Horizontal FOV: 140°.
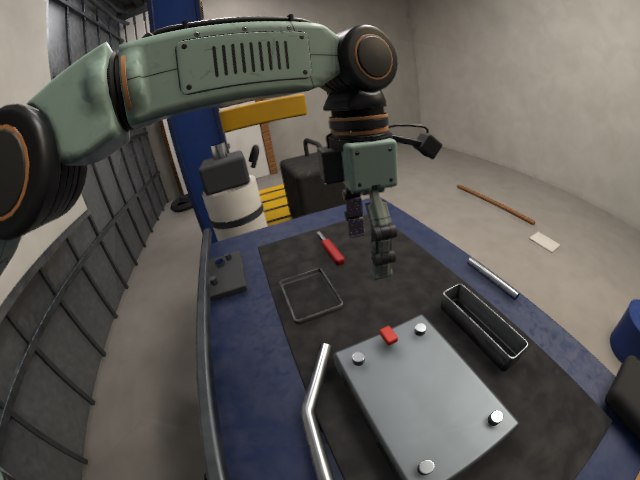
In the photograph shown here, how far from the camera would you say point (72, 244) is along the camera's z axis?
1413mm

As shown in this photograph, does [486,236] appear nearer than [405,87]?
Yes

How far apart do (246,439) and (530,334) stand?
0.609 m

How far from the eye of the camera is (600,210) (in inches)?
83.60

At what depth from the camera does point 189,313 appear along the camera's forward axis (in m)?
1.820

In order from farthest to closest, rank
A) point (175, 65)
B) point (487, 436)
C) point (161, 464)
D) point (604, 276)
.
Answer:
1. point (604, 276)
2. point (161, 464)
3. point (487, 436)
4. point (175, 65)

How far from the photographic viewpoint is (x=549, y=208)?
237.4cm

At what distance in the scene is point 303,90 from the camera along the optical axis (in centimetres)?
19.1

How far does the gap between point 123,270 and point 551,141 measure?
236.34 inches

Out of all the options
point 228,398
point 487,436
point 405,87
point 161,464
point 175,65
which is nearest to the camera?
point 175,65

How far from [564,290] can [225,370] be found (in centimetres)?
225.4

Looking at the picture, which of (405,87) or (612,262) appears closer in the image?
(612,262)

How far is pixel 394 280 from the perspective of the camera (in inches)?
25.50

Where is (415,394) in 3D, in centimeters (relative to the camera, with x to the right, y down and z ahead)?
(15.1, 24.3, 34.4)

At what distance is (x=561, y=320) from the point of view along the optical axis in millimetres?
1168

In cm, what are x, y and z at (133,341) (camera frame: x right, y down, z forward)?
(-146.0, 79.4, 157.7)

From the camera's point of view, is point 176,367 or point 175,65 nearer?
point 175,65

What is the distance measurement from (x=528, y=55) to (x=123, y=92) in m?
4.899

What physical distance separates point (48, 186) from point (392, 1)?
22.139 ft

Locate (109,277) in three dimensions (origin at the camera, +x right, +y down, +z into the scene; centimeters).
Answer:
(-204.5, 36.4, 194.9)

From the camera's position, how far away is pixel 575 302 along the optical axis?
1.232m

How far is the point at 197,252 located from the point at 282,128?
3.132m

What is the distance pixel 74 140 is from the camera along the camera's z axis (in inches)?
4.33
